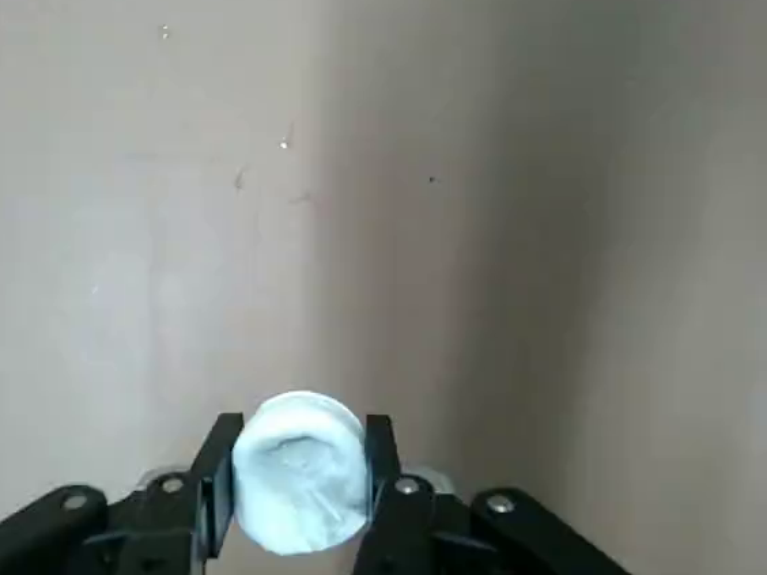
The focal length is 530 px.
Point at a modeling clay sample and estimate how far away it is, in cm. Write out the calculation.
Pixel: (298, 472)
Edges: (297, 392), (303, 553)
Apparent size = sqrt((303 - 297)^2 + (553 - 392)^2) = 161 px
Actual size: about 4.2 cm
Distance from the camera = focal length * actual size / apparent size = 530 * 4.2 / 161 = 13.8 cm
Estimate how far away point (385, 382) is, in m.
0.37
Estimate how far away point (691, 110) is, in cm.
33.3
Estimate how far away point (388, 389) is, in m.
0.37
